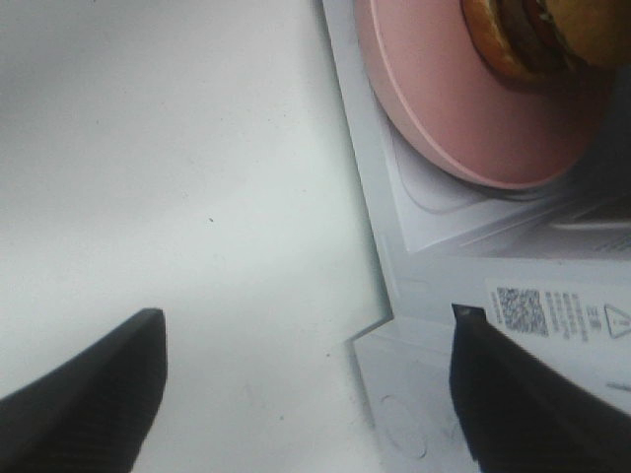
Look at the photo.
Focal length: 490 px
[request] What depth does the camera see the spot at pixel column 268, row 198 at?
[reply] 285 mm
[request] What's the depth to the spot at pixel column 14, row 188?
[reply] 224 mm
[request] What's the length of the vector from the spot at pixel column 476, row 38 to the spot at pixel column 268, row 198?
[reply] 151 mm
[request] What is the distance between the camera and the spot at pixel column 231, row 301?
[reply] 271 mm
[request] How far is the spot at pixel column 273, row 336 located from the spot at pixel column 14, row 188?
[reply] 150 mm
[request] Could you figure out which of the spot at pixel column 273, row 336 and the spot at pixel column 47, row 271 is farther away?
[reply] the spot at pixel column 273, row 336
